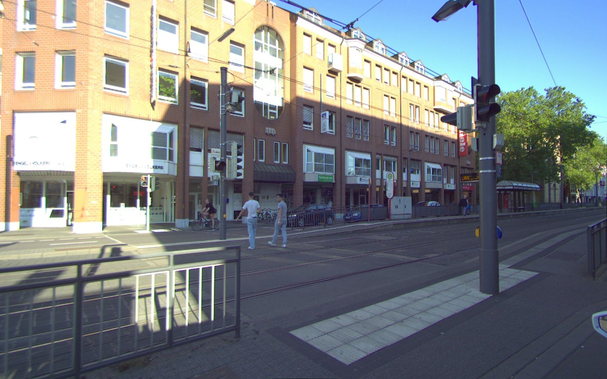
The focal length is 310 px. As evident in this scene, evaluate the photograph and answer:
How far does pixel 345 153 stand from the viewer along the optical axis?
3050cm

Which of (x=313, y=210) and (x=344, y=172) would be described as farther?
(x=344, y=172)

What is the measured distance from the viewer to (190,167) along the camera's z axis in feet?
69.2

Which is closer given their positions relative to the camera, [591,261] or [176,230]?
[591,261]

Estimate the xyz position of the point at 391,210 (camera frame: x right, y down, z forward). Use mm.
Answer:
(5322, 1121, 19249)

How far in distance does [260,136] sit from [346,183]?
457 inches

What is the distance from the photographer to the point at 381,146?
3411 cm

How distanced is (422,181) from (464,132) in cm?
3632

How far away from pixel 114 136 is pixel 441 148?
38119 mm

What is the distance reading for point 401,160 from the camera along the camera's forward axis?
37018 millimetres

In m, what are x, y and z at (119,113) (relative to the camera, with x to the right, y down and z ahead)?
(-11.02, -4.47, 18.47)

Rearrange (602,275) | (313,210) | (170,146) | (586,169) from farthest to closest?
(586,169) → (170,146) → (313,210) → (602,275)

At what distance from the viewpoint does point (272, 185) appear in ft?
94.7

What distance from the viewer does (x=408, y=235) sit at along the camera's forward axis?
13.0 metres

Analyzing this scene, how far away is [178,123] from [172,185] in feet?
16.6

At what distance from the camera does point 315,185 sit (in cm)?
3155

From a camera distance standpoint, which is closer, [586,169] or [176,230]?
[176,230]

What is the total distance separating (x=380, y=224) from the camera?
51.4ft

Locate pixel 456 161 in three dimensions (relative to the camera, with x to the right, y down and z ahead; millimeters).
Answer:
(22058, -4258, 45443)

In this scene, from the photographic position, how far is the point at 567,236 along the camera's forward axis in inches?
392

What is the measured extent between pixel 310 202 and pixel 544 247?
24.3 meters

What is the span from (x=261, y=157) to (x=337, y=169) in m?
7.68

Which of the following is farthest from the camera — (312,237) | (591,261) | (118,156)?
(118,156)
